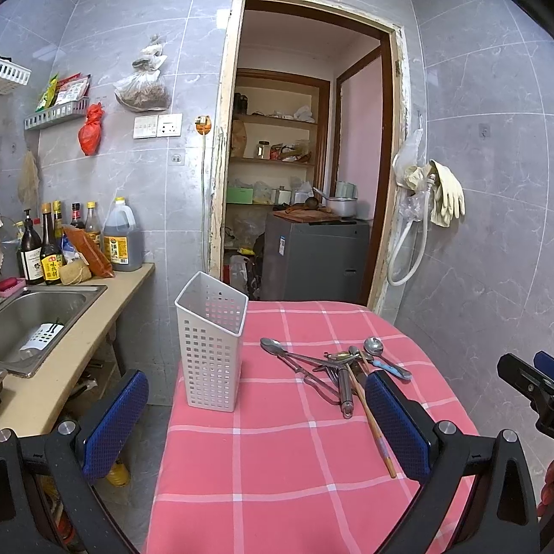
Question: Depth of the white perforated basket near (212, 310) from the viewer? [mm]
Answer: Close to 409 mm.

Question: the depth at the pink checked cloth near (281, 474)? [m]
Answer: The camera is 0.253 m from the pink checked cloth near (281, 474).

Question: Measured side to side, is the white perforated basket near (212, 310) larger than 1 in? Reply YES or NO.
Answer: YES

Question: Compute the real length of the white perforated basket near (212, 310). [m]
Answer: Roughly 0.192 m.

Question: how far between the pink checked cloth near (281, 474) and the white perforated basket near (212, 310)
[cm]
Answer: About 26.0 cm, straight-line.

